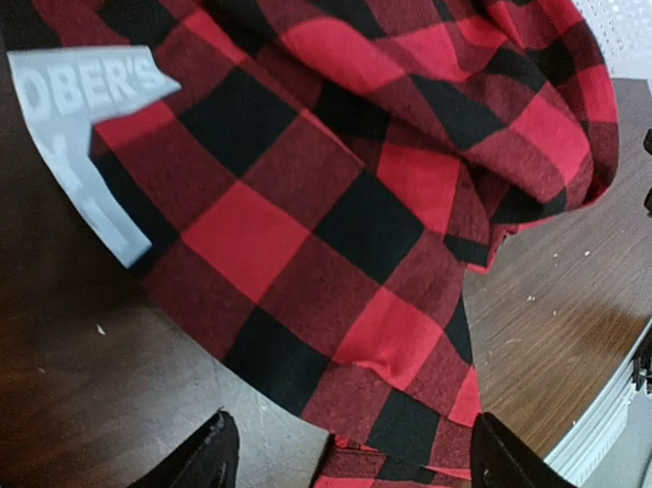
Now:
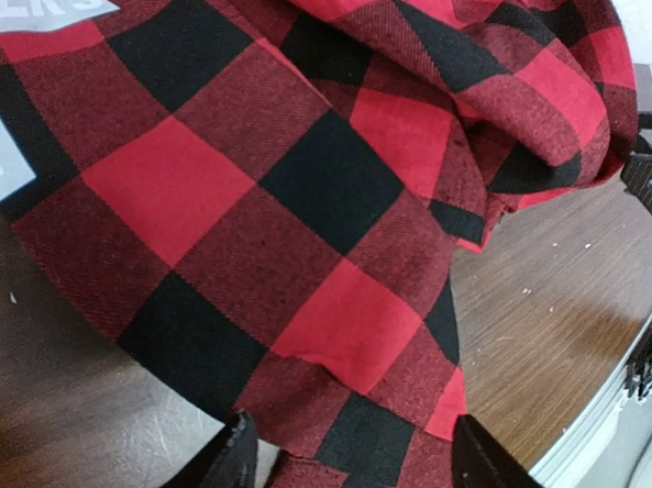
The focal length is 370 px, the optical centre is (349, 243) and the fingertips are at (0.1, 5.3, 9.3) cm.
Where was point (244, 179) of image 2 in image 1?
[302, 230]
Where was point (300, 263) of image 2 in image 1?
[349, 292]
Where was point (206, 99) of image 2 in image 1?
[265, 165]
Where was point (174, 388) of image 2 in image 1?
[264, 393]
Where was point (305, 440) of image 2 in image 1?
[358, 429]
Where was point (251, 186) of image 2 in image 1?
[307, 235]
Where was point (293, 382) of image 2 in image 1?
[350, 383]
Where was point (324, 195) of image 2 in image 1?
[364, 238]
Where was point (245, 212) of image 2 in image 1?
[306, 256]
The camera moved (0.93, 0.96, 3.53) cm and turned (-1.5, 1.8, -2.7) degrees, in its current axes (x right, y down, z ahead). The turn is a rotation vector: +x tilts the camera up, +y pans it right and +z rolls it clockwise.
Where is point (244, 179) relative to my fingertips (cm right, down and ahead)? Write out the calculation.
In image 1: (302, 230)
Lens distortion: small
Without the rotation = (302, 230) rotated by (1.5, -1.8, 2.7) degrees = (291, 218)
Parallax in x = 291 - 244 = 47 px
Pixels from centre = 291 - 349 = -58 px
Depth = (focal length * move right - pixels from centre * move ahead) / parallax = (370 * 0.93 - (-58) * 3.53) / 47 = (344.1 - (-204.74)) / 47 = 548.84 / 47 = 11.7 cm
Right of the camera ≈ -3.5 cm
Down from the camera ≈ -2.1 cm
From the fingertips = (right, down, depth) - fingertips = (-3.5, -2.1, 11.7) - (0.1, 5.3, 9.3) = (-3.6, -7.4, 2.4) cm
Between the fingers? no
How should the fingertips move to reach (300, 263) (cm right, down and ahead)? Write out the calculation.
In image 1: (349, 292)
Lens distortion: small
Without the rotation = (349, 292) rotated by (1.5, -1.8, 2.7) degrees = (335, 282)
Parallax in x = 335 - 300 = 35 px
Pixels from centre = 335 - 349 = -14 px
Depth = (focal length * move right - pixels from centre * move ahead) / parallax = (370 * 0.93 - (-14) * 3.53) / 35 = (344.1 - (-49.42)) / 35 = 393.52 / 35 = 11.2 cm
Right of the camera = (x - centre x) * depth / focal length = (300 - 349) * 11.2 / 370 = -1.5 cm
Down from the camera = (y - centre y) * depth / focal length = (263 - 243) * 11.2 / 370 = 0.6 cm
From the fingertips = (right, down, depth) - fingertips = (-1.5, 0.6, 11.2) - (0.1, 5.3, 9.3) = (-1.6, -4.7, 1.9) cm
Between the fingers? no
